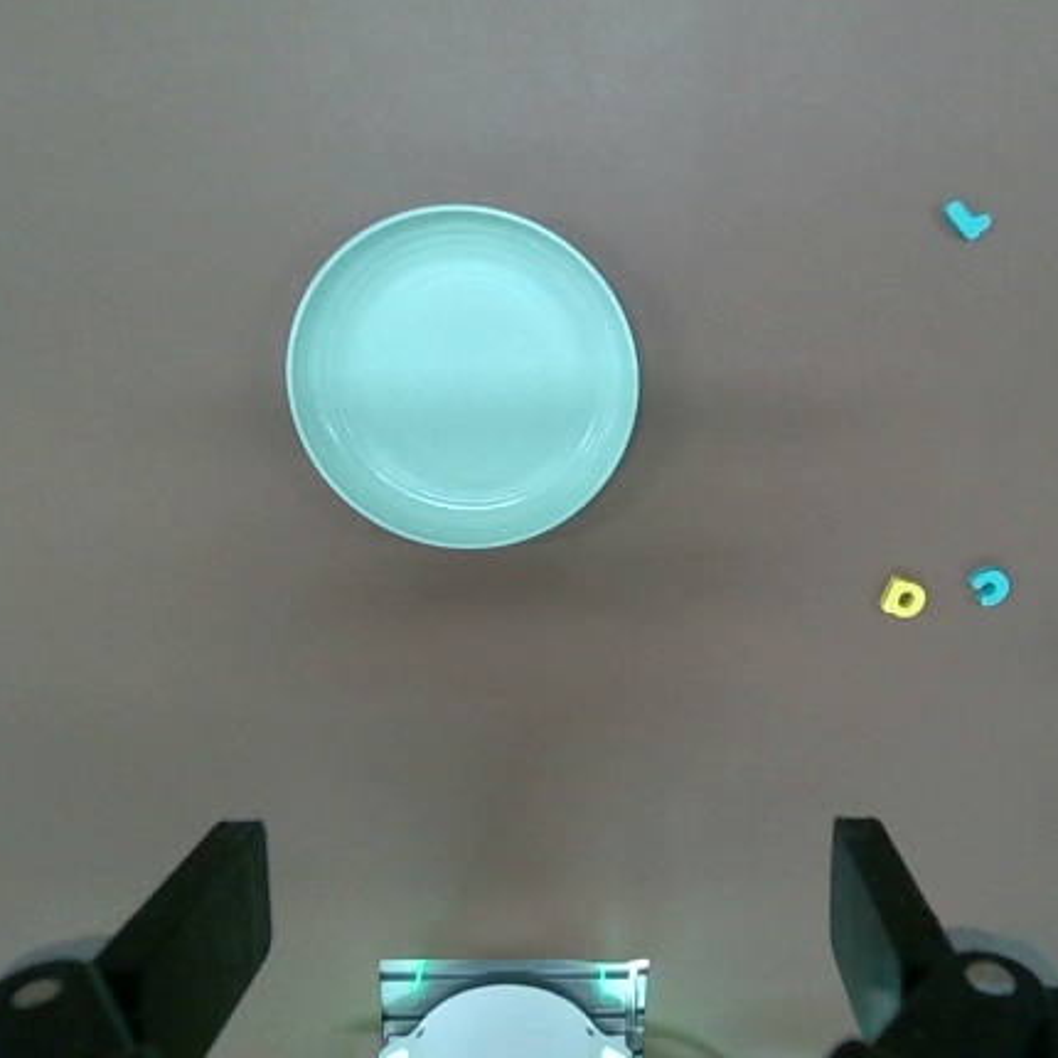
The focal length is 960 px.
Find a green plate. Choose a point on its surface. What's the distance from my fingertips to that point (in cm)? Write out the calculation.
Where the fingertips would meet: pixel (553, 838), depth ≈ 16.4 cm
Green plate: pixel (461, 345), depth ≈ 55.4 cm
Ahead = object depth − fingertip depth = 55.4 − 16.4 = 39.0 cm
Right of the fingertips ≈ -7.8 cm
Down from the fingertips ≈ -13.9 cm
Distance = √(ahead² + right² + down²) = √(39.0² + (-7.8)² + (-13.9)²) = 42.1 cm
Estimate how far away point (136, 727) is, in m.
0.62
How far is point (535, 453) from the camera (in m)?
0.57
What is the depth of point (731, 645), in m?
0.62
